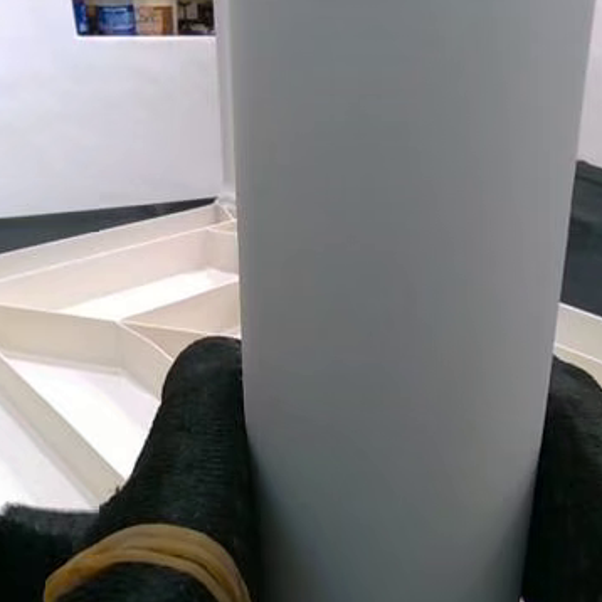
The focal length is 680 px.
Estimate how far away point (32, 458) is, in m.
0.324
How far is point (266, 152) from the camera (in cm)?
6.3
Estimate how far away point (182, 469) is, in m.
0.067
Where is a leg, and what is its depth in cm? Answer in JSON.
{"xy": [407, 298], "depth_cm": 6.0}
